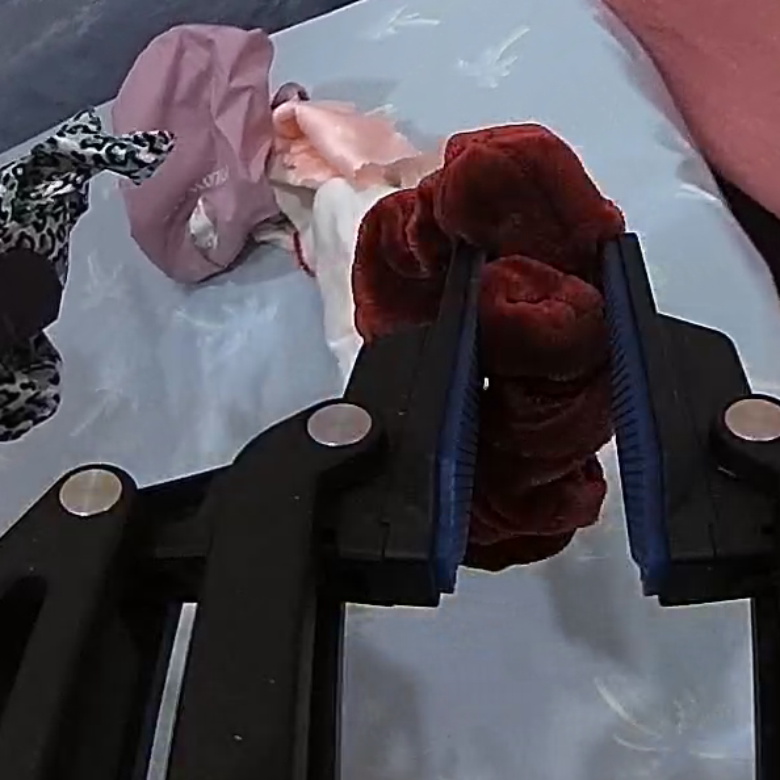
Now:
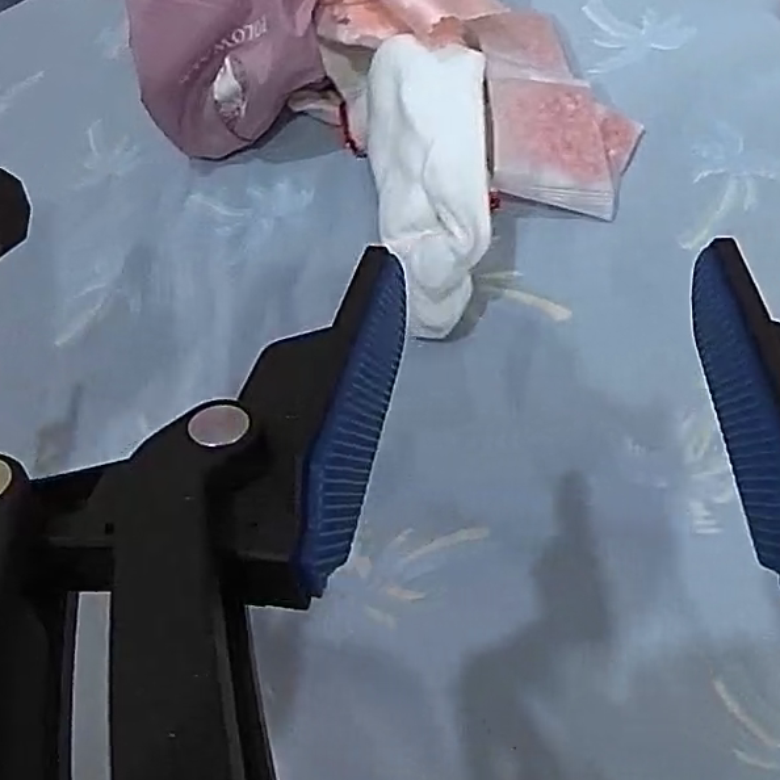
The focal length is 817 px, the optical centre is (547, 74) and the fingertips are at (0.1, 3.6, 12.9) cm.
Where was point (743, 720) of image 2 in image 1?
[619, 711]
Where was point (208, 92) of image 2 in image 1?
[185, 228]
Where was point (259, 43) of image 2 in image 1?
[224, 188]
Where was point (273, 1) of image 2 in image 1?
[232, 155]
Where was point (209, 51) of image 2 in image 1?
[185, 194]
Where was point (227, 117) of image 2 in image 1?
[202, 248]
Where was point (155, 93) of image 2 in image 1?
[142, 229]
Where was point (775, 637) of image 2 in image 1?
[644, 641]
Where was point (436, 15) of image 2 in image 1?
[359, 162]
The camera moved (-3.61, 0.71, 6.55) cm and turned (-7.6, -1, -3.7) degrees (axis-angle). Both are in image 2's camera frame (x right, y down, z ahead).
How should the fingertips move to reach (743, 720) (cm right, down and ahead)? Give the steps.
Same point in image 1: (619, 711)
Lens distortion: significant, but it mostly cancels in the depth
With the camera's turn undone = (619, 711) rotated by (7.6, 1, 3.7) degrees = (592, 556)
Disparity in y = 556 - 720 = -164 px
Pixels from centre = 556 - 74 = 482 px
Depth = (focal length × move down - pixels from centre × move ahead) / disparity = (817 × 0.71 - 482 × 6.55) / (-164) = (580.07 - 3157.1) / (-164) = -2577.03 / (-164) = 15.7 cm
Right of the camera ≈ 5.1 cm
Down from the camera ≈ 16.7 cm
Offset = (right, down, depth) - fingertips = (5.1, 16.7, 15.7) - (0.1, 3.6, 12.9) = (5.0, 13.1, 2.8) cm
Would the fingertips close on that exact spot? no
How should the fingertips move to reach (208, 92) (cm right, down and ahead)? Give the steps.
Same point in image 1: (185, 228)
Lens distortion: too large to triangulate
Depth ≈ 30.2 cm
Right of the camera ≈ -13.4 cm
Down from the camera ≈ 0.7 cm
Offset = (right, down, depth) - fingertips = (-13.4, 0.7, 30.2) - (0.1, 3.6, 12.9) = (-13.5, -2.9, 17.3) cm
Would the fingertips close on that exact spot? no
